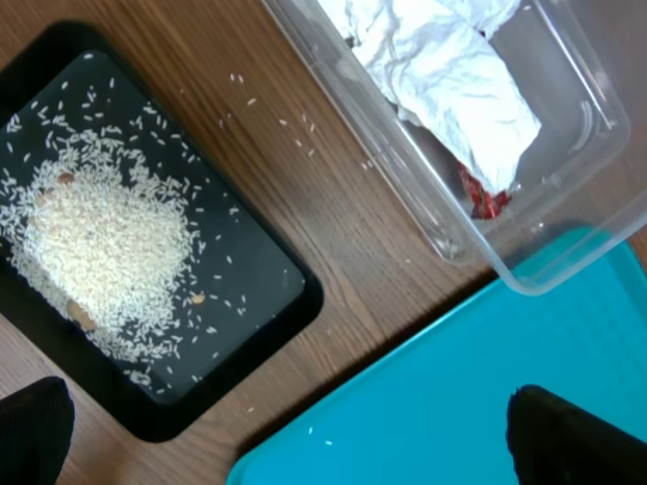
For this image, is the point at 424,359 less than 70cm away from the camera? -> yep
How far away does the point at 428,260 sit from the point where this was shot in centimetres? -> 39.3cm
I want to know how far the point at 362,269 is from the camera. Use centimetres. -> 38.5cm
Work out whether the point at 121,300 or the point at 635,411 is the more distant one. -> the point at 635,411
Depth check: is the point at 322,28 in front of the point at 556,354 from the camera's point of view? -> yep
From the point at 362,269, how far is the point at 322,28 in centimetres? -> 19.1cm
